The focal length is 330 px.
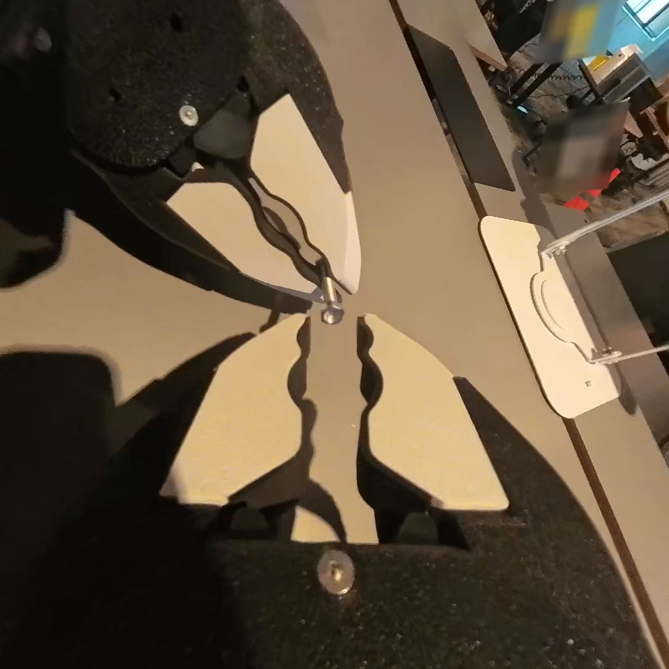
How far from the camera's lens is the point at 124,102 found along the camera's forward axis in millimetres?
111

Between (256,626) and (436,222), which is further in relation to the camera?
(436,222)

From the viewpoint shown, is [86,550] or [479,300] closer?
[86,550]

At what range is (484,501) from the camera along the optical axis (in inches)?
2.42

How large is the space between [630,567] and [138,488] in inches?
16.29

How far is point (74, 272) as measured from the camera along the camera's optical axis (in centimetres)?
16.0

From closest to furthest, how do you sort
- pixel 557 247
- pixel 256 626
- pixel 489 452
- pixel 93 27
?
1. pixel 256 626
2. pixel 489 452
3. pixel 93 27
4. pixel 557 247

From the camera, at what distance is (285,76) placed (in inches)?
4.51

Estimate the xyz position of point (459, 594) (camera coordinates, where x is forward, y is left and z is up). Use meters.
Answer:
(0.046, -0.017, -0.036)

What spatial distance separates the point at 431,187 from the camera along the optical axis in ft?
1.126

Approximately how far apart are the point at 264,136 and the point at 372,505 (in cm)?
12.7

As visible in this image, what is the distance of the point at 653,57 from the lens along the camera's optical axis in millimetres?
5046

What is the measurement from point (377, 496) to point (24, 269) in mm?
180

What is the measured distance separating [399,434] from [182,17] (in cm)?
13.4

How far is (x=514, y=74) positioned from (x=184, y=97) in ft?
19.095

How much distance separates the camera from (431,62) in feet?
1.478

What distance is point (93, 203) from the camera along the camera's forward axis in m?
0.175

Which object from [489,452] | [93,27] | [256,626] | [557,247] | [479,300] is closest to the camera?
[256,626]

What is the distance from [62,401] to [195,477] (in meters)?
0.116

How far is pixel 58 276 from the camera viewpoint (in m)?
0.156

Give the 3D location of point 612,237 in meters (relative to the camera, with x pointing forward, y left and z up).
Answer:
(4.425, -3.694, 1.278)

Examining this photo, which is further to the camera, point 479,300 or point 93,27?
point 479,300

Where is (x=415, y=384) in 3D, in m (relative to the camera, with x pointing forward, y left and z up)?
(0.088, -0.022, -0.013)
